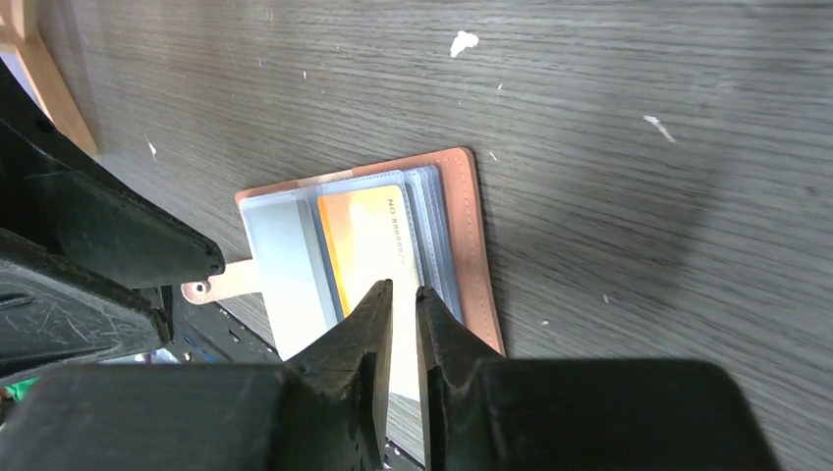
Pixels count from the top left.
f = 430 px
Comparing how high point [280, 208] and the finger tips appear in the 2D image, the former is higher.
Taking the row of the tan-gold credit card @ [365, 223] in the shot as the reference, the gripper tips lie below it.
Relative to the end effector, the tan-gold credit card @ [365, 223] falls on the left.
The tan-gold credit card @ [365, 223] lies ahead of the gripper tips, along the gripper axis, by 3 cm.
